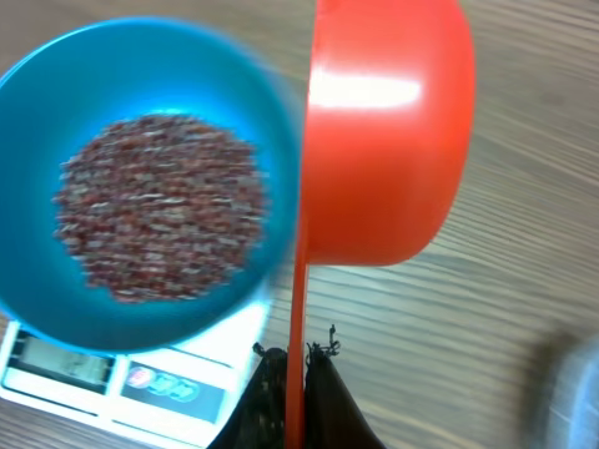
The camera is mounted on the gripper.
**How far back from the lens is the scoop at x=391, y=137 in millimetres? Return JSON.**
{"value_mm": 88}

**please estimate depth for the spot at pixel x=49, y=245
Report lengths in millimetres. Return JSON.**
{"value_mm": 226}

**Next: the spot at pixel x=149, y=106 or the spot at pixel x=71, y=46, which is closer to the camera? Return JSON.**
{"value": "spot at pixel x=71, y=46"}

**What depth does the camera see the spot at pixel x=95, y=208 at in millimetres? Return JSON.**
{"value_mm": 238}

**What's the distance between the scoop at x=391, y=137 and the spot at pixel x=71, y=46 in millimetres? Return JSON.**
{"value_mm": 195}

